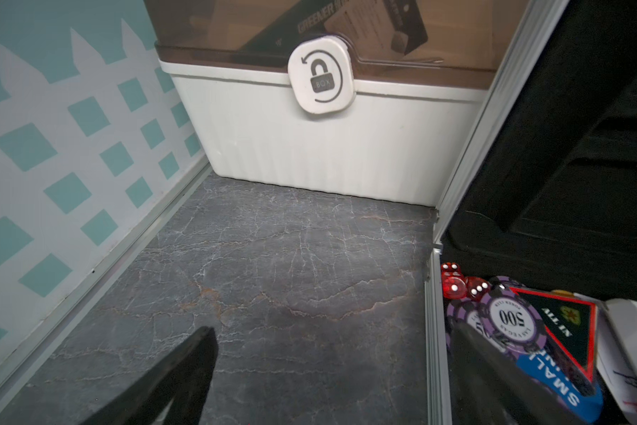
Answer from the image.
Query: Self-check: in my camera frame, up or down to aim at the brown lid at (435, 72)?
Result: Up.
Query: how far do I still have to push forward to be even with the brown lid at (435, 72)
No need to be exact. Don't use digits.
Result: Thirteen centimetres.
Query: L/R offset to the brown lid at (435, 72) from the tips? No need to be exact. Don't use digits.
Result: Right seven centimetres.
